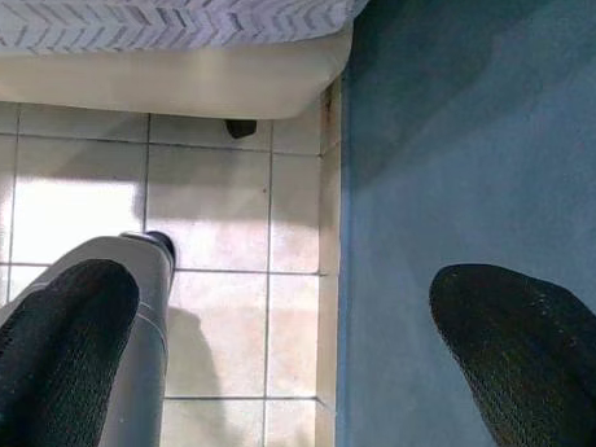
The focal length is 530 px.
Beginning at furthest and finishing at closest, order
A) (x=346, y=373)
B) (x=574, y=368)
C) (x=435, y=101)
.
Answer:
(x=346, y=373) → (x=435, y=101) → (x=574, y=368)

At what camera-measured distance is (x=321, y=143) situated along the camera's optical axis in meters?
0.757

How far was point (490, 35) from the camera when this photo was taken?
1.444 feet

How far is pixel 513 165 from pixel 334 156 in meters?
0.337

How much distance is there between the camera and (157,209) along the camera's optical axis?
2.276 ft

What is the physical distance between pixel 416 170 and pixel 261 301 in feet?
0.999

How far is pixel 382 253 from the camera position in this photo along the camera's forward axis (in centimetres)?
59.5

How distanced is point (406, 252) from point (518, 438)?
0.473 m

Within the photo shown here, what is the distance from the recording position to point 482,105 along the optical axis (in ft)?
1.453

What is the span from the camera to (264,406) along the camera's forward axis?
0.724 metres

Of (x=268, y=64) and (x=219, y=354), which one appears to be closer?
(x=268, y=64)

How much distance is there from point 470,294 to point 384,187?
1.670ft

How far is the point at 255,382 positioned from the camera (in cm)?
72.3

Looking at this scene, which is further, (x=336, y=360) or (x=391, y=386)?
(x=336, y=360)

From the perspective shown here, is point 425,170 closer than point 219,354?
Yes

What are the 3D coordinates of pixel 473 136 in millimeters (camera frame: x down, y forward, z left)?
(-72, 453, -146)

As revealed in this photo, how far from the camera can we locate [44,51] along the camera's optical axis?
46.9 cm

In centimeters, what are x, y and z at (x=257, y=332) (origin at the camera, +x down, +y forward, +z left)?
(15.3, 72.6, 5.7)

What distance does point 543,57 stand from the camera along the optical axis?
1.260ft

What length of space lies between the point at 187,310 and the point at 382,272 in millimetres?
280

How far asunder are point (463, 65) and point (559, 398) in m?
0.446

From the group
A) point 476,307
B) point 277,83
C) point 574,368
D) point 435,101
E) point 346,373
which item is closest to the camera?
point 574,368

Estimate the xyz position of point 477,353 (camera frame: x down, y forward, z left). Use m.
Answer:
(0.022, 0.092, -0.031)
